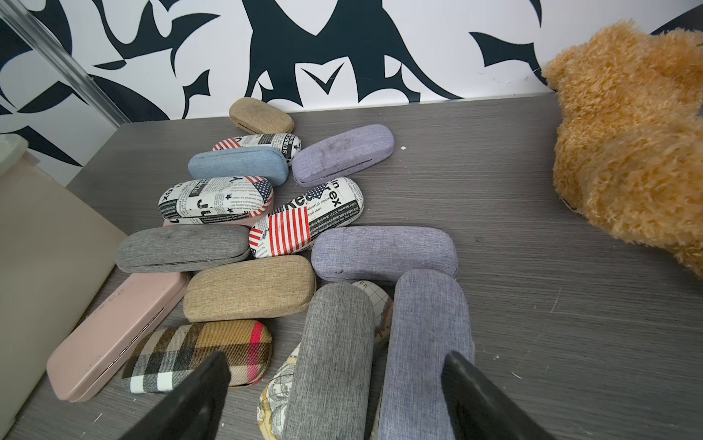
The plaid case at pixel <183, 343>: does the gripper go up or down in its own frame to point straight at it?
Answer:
Down.
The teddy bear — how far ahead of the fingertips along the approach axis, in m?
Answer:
0.095m.
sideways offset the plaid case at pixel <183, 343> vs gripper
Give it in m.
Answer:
Left: 0.163m.
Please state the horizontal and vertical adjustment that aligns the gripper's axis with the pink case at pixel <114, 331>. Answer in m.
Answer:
Left: 0.261m / down: 0.145m.
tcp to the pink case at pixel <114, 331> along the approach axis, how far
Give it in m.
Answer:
0.137m.
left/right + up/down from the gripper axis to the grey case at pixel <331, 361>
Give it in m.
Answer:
Left: 0.007m / down: 0.081m.
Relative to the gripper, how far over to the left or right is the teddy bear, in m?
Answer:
Right: 0.179m.
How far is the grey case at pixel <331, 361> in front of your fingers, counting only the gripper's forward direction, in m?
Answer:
0.058m.
